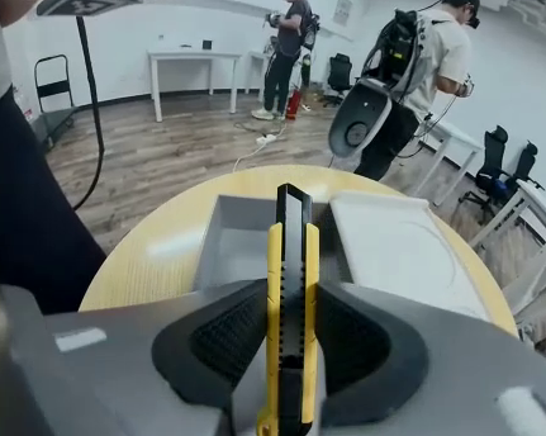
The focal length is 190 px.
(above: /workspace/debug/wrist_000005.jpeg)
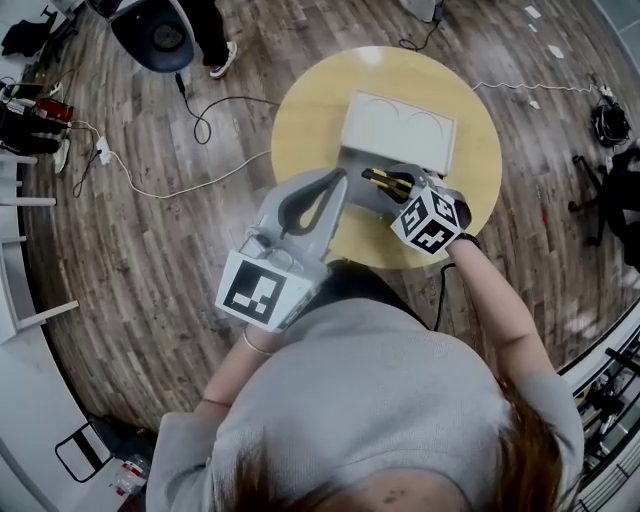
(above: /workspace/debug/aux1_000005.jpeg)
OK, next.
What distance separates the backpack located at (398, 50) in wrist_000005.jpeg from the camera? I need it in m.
0.55 meters.

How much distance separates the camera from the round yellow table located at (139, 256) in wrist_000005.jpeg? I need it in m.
0.19 meters.

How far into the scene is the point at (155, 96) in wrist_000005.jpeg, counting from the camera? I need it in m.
1.63 meters.

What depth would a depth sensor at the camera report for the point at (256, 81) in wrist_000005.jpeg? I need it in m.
2.86 meters.

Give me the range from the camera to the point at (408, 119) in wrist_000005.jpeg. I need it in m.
0.71 meters.

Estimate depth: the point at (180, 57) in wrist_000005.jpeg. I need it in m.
1.37 meters.

